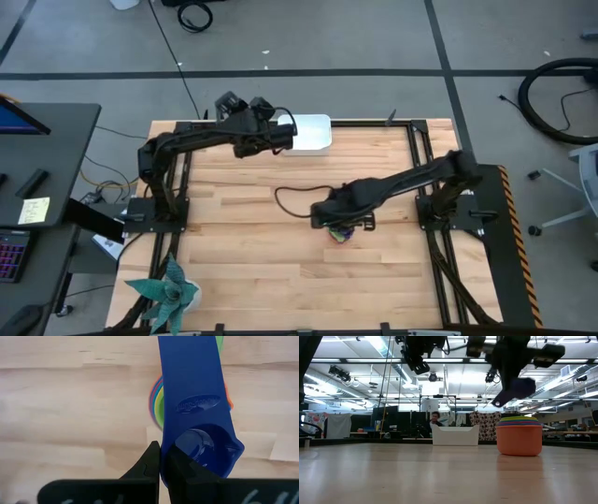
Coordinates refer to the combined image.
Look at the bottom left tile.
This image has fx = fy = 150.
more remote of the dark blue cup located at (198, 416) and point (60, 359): point (60, 359)
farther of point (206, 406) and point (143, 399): point (143, 399)
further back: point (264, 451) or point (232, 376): point (264, 451)
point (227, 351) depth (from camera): 181 millimeters
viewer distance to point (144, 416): 230 millimeters
